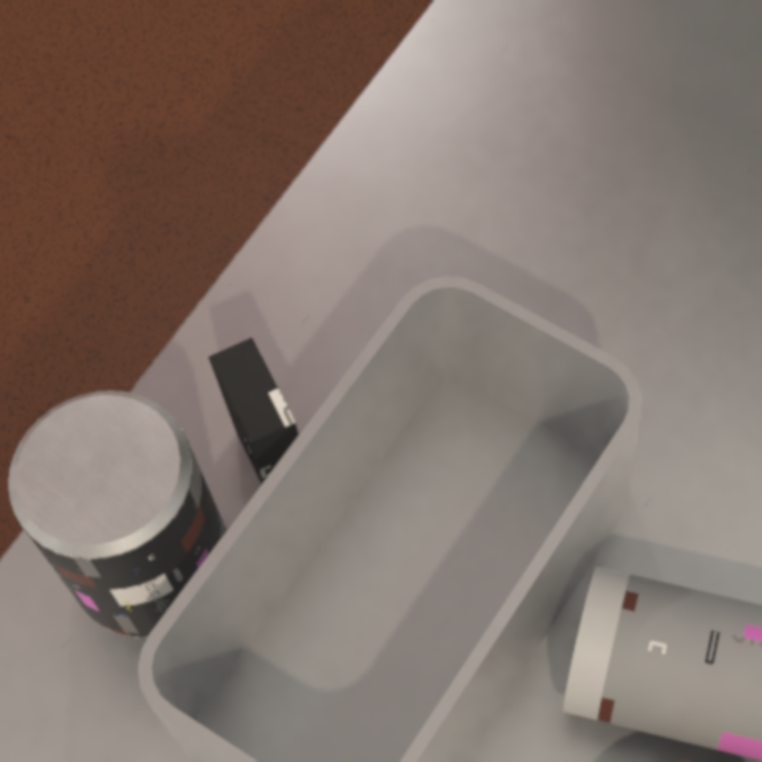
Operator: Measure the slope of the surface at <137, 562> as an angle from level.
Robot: around 90°
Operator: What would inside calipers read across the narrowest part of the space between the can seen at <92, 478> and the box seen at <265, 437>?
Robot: around 23 mm
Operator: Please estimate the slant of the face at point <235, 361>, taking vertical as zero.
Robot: around 90°
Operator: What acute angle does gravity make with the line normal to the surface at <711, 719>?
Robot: around 56°
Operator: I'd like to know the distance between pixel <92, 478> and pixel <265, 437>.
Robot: around 77 mm
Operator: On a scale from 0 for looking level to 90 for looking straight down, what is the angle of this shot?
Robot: around 63°
